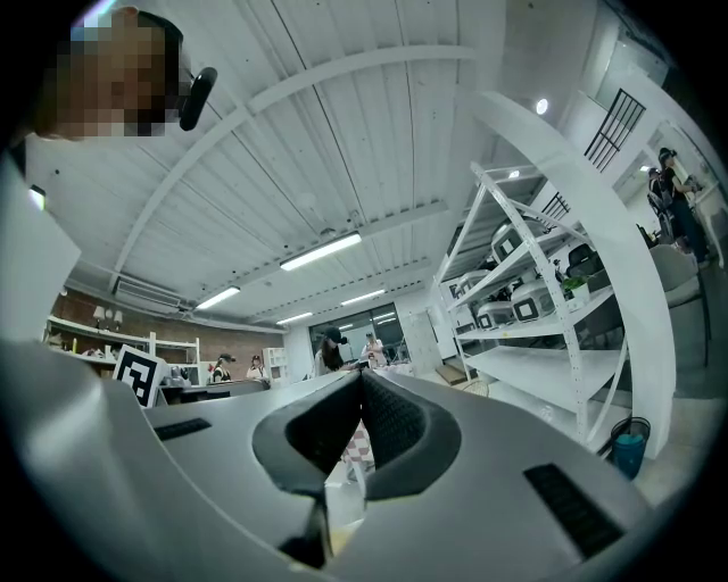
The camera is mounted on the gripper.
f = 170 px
**Question:** Estimate how far point (291, 313) lies from point (447, 144) in the physical scene.
(A) 14.12m (B) 4.99m (C) 23.76m (D) 8.39m
**Answer:** B

**Question:** I want to know how far point (370, 240) is from the camera.
(A) 2.89m (B) 6.27m
**Answer:** A

**Question:** Of point (408, 154) and point (291, 313), which has the smaller depth?
(A) point (291, 313) (B) point (408, 154)
**Answer:** B

**Question:** Need the closer of point (230, 223) and point (249, 322) to the camera.
(A) point (230, 223) (B) point (249, 322)
**Answer:** A

**Question:** What's the z-distance of point (272, 359) from the camera?
(A) 4.61m (B) 7.42m
**Answer:** A

**Question:** I want to know how far point (447, 144) is from the camera.
(A) 0.96m (B) 1.47m
**Answer:** B

